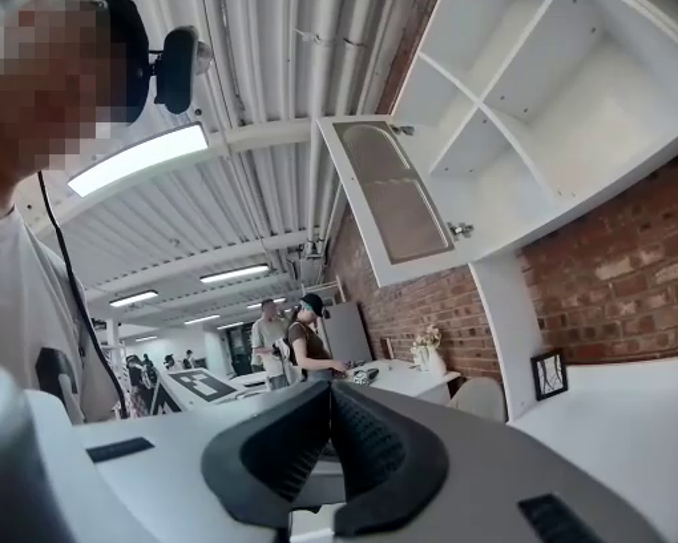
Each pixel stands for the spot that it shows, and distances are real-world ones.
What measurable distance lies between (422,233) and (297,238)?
3.014m

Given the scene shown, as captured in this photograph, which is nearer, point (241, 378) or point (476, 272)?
point (476, 272)

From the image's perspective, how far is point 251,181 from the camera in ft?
6.775

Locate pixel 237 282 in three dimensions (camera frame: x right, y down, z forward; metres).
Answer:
(-2.100, 0.215, 3.867)

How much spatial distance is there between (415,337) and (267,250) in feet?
9.120

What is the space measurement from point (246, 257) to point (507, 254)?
3808 mm

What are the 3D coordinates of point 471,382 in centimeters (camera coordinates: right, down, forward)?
(65.1, 52.9, 79.6)

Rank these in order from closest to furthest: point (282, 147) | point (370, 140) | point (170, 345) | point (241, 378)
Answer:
point (370, 140), point (282, 147), point (241, 378), point (170, 345)

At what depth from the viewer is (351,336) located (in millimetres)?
2480

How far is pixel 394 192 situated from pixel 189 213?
2603mm

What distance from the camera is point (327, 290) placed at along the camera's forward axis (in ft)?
11.431

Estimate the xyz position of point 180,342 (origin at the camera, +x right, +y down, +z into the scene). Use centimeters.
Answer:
(-352.3, 153.2, 356.1)

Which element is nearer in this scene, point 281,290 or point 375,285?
point 375,285

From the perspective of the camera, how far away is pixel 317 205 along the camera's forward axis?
233.4 cm

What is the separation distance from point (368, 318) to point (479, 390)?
5.850 feet

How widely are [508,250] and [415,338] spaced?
1.104 m

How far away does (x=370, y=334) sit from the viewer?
8.350ft

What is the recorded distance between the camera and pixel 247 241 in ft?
10.541

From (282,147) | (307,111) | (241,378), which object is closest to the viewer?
(307,111)

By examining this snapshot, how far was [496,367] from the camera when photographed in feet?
2.495

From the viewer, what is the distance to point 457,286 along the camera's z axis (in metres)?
0.977

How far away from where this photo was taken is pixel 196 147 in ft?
3.558

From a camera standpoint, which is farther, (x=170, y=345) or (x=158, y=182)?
(x=170, y=345)
